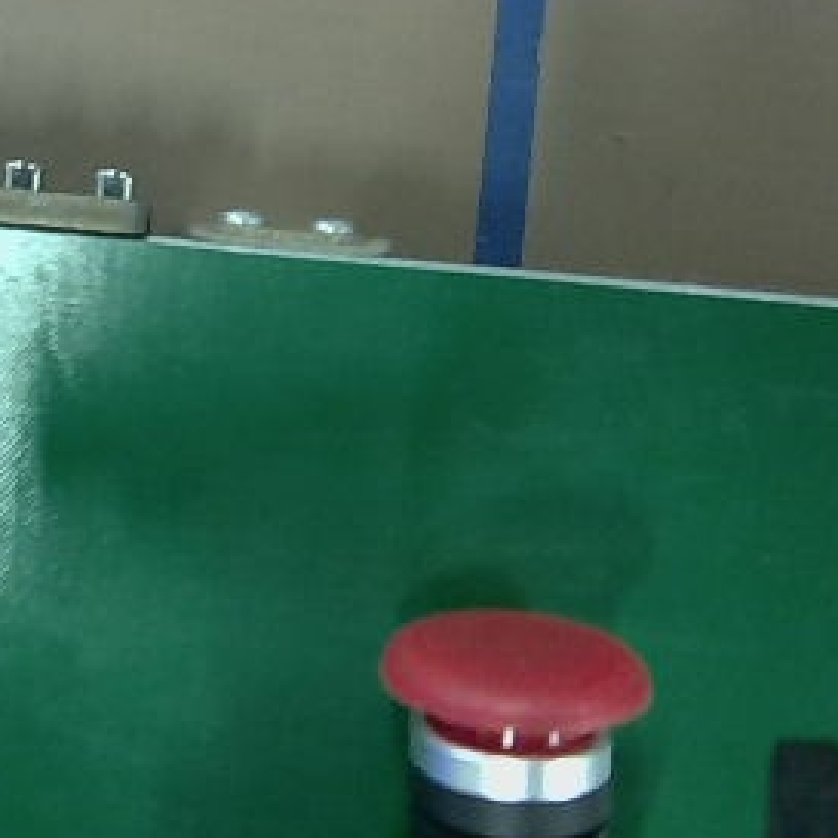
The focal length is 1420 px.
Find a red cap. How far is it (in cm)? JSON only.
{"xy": [514, 682], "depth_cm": 21.6}
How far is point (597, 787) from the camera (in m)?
0.219
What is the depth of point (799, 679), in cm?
23.3
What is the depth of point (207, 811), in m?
0.231
